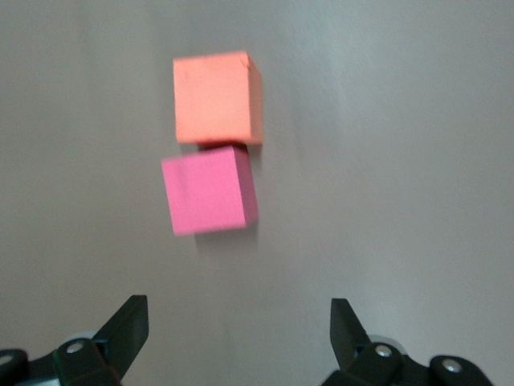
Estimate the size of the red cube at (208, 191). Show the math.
Physical size ≈ 7.2 cm
Opposite edges: (168, 199), (252, 183)
Size in the image = sqrt((252 - 168)^2 + (199 - 183)^2) = 86 px
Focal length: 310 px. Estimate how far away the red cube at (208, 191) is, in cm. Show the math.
Depth = focal length * physical size / size in the image = 310 * 7.2 / 86 = 26.0 cm
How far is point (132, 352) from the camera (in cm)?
13.3
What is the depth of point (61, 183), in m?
0.331
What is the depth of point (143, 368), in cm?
33.6
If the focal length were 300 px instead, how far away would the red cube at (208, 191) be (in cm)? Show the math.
Depth = focal length * physical size / size in the image = 300 * 7.2 / 86 = 25.1 cm
